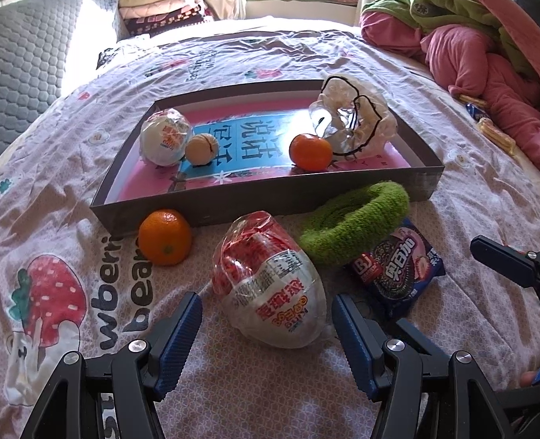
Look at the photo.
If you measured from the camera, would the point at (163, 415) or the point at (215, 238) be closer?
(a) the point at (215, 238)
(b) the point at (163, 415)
(b) the point at (163, 415)
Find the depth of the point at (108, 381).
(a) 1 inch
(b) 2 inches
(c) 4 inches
(b) 2 inches
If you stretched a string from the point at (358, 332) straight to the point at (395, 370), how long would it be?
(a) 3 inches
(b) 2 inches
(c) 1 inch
(c) 1 inch
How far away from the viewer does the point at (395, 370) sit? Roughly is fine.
2 inches
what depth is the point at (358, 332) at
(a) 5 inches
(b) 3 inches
(b) 3 inches
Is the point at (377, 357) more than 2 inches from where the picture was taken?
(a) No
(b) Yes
(b) Yes
